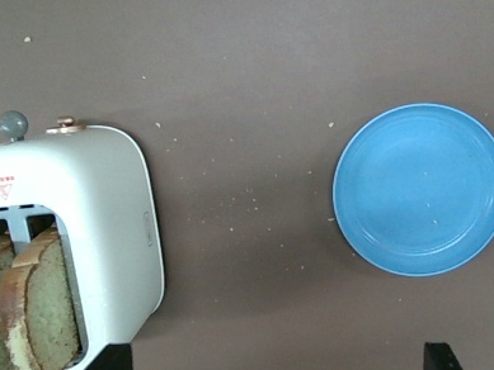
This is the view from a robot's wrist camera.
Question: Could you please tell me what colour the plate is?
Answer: The plate is blue.

Question: Test item: indicate whether the bread slices at <14, 309> is located left or right of the gripper.
Answer: left

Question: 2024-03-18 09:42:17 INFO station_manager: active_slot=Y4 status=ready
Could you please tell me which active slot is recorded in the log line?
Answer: The active slot recorded in the log line is Y4.

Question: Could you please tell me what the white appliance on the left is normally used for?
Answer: It is a toaster, which is normally used for browning slices of bread.

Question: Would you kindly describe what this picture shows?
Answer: The picture shows a white toaster holding bread on the left and a round blue plate on the right, on a grey-brown surface scattered with crumbs.

Question: What's the remaining forward stroke to the bread slices at <14, 309>? Round it. Don't use digits.
Answer: eighteen centimetres

